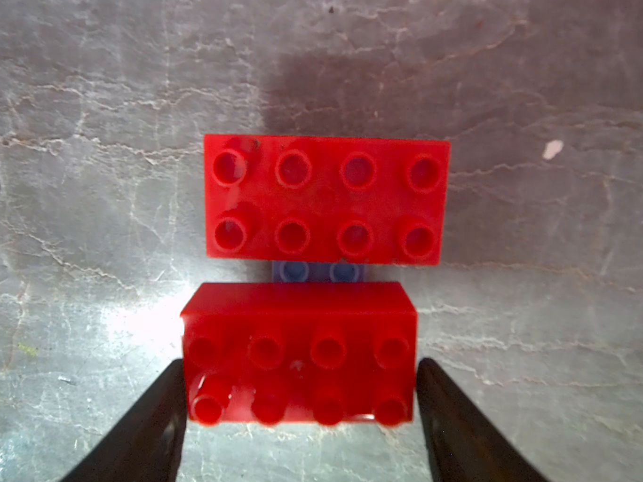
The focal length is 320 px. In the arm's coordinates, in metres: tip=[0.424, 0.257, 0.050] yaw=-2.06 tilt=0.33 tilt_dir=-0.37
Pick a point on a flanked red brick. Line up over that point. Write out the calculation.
Flanked red brick: at (298, 315)
Going straight down, the gripper lands at: (305, 380)
Offset right in the image ≈ -0.001 m
Offset up in the image ≈ 0.022 m
Image right, in the arm's axes = (cos(yaw), sin(yaw)) = (cos(-2.06), sin(-2.06)) = (-0.470, -0.883)
Image up, in the arm's axes = (-sin(yaw), cos(yaw)) = (0.883, -0.470)
Move = offset right × image right + offset up × image up = -0.001 × (-0.470, -0.883) + 0.022 × (0.883, -0.470) = (0.020, -0.009) m
New position = tip + move = (0.424, 0.257) + (0.020, -0.009) = (0.444, 0.248) m
Distance to move = √(0.020² + (-0.009)²) = 0.022 m
Lined up before moving (within 0.02 m)? 0.022 ≥ 0.02, so no
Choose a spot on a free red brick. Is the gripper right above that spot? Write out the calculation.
Free red brick: at (326, 200)
Going straight down, the gripper lands at: (305, 380)
Offset right in the image ≈ 0.005 m
Offset up in the image ≈ 0.052 m
Image right, in the arm's axes = (cos(yaw), sin(yaw)) = (cos(-2.06), sin(-2.06)) = (-0.470, -0.883)
Image up, in the arm's axes = (-sin(yaw), cos(yaw)) = (0.883, -0.470)
Move = offset right × image right + offset up × image up = 0.005 × (-0.470, -0.883) + 0.052 × (0.883, -0.470) = (0.044, -0.029) m
New position = tip + move = (0.424, 0.257) + (0.044, -0.029) = (0.468, 0.228) m
Distance to move = √(0.044² + (-0.029)²) = 0.053 m
Lined up (within 0.02 m)? 0.053 ≥ 0.02, so no
